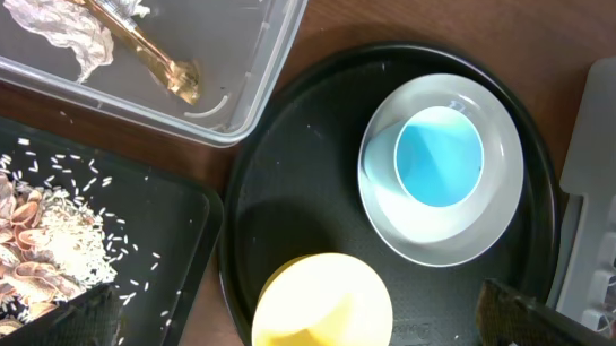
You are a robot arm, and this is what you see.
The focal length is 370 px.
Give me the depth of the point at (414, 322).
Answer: 37.4 cm.
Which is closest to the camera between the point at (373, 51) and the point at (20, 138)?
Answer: The point at (20, 138).
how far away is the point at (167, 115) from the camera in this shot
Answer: 29.6 cm.
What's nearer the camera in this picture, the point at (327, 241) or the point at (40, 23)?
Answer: The point at (40, 23).
